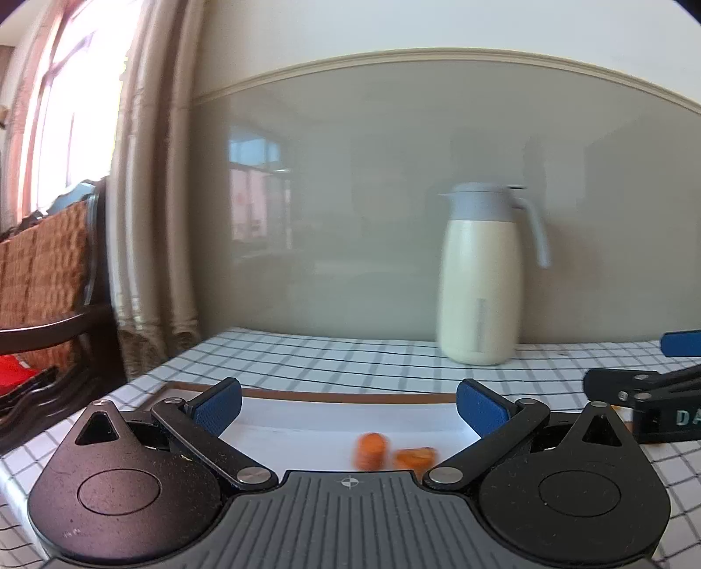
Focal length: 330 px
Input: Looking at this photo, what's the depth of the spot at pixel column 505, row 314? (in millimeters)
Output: 447 millimeters
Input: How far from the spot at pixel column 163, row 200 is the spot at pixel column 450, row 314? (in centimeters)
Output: 60.7 centimeters
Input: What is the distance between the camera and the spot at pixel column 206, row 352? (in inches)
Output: 21.4 inches
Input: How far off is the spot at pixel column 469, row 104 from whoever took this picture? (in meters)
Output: 0.495 meters
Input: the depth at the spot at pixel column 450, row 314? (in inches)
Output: 19.0 inches
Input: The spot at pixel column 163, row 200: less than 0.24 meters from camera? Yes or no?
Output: no
